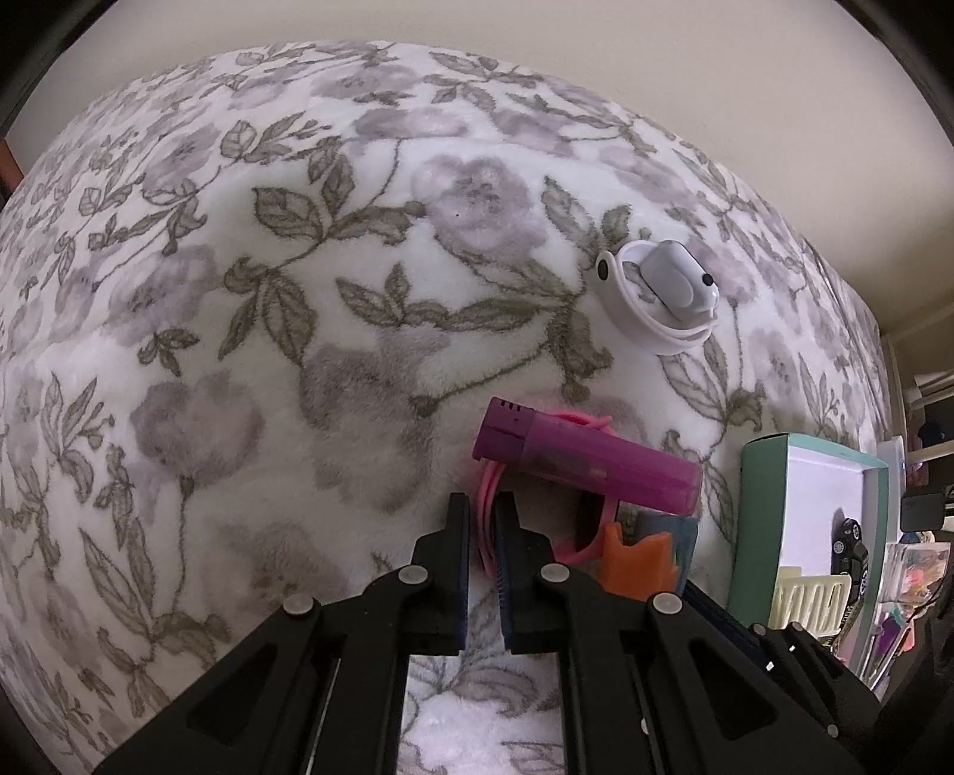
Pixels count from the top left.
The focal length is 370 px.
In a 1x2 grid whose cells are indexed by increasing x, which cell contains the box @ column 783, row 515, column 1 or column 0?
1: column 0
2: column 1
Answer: 2
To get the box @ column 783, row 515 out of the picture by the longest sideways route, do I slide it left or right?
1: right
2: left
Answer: 2
